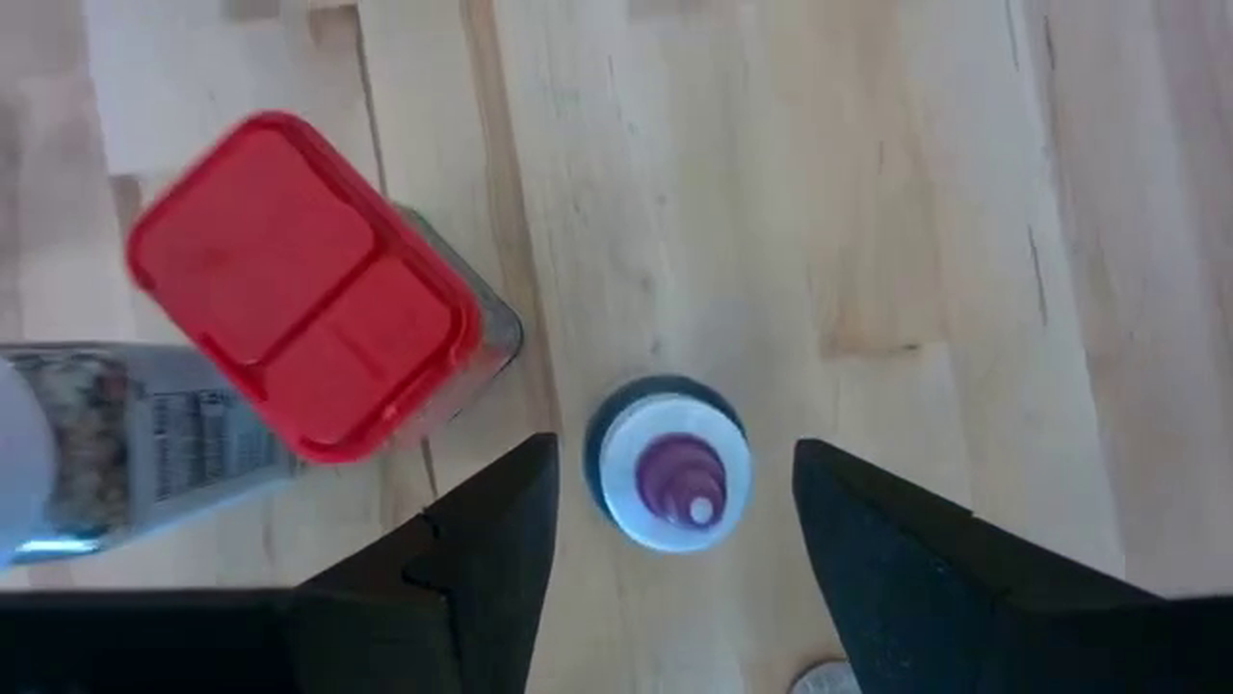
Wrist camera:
The cap at pixel (x=280, y=261) width in meters? Roughly is fine. Tell me briefly. -> Probably around 0.05m.
How far into the scene is the cap at pixel (x=280, y=261), counting from the camera in meters? Roughly is fine. Tell me briefly. -> It's about 0.12m away.
If you measured the cap at pixel (x=280, y=261) with a tape, what would you get along its longest side in meters? Roughly is fine. Tell me briefly. -> It's 0.06m long.
